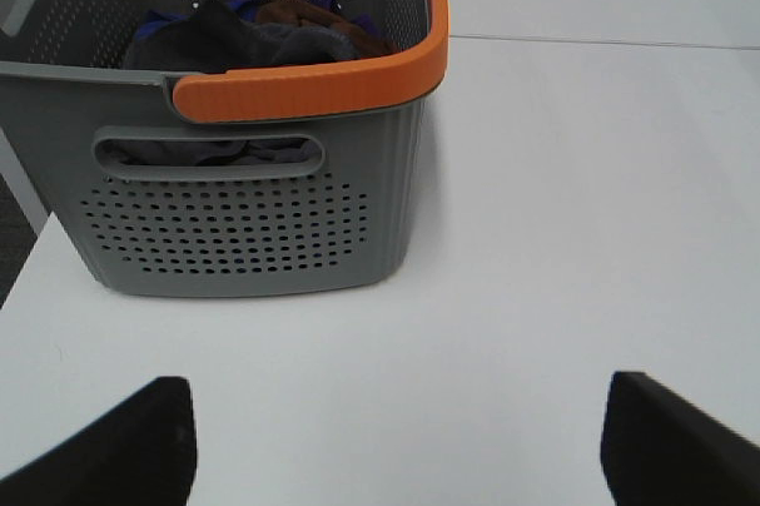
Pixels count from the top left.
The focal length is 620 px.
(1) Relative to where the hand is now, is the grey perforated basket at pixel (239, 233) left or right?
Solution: left
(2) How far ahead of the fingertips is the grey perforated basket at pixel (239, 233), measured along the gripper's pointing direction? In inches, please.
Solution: 10.0 in
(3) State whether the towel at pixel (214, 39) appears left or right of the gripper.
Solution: left
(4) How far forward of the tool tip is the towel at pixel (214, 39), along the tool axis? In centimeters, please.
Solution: 39.6 cm
